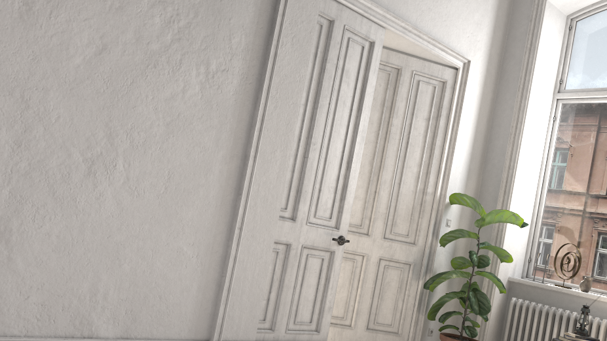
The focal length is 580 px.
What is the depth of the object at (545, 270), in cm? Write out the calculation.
Edges: (549, 254), (542, 282)
Actual span ≈ 28.8 cm
Apparent span = √((549 - 542)² + (282 - 254)²) = 29 px
Depth = focal length × actual span / apparent span = 580 × 28.8 / 29 = 576.0 cm
